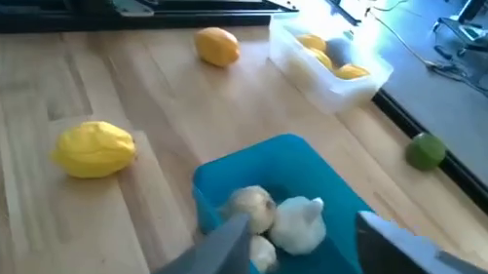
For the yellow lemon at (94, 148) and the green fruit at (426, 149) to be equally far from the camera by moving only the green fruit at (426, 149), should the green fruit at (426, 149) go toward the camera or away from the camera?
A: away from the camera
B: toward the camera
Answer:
B
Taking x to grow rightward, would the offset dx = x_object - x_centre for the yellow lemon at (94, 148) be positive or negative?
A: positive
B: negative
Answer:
B
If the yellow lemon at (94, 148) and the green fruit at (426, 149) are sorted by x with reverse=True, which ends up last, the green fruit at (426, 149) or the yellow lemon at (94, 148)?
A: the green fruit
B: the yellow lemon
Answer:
B
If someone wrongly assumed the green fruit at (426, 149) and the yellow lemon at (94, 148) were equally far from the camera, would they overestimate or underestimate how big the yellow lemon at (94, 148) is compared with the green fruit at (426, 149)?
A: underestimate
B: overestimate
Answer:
B
